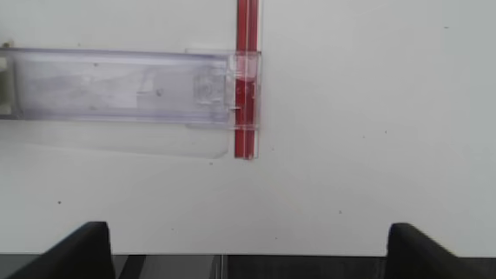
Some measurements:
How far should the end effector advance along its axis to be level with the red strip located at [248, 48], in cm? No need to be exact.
11 centimetres
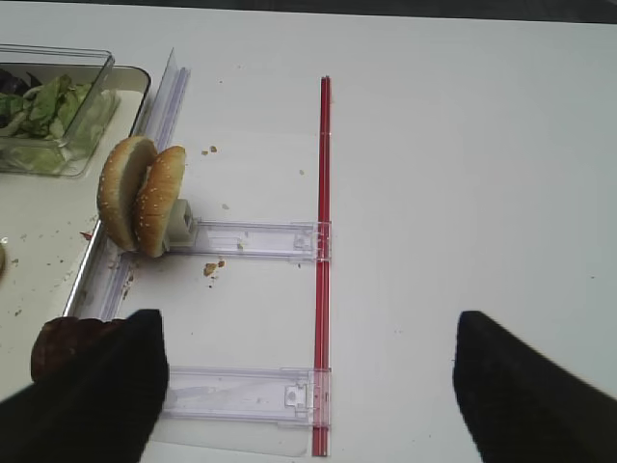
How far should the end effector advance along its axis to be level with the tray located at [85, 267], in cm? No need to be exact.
23 centimetres
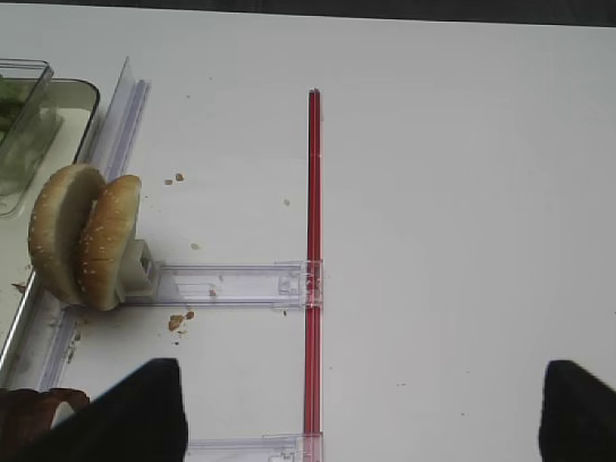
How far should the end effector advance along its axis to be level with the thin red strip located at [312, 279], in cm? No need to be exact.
28 centimetres
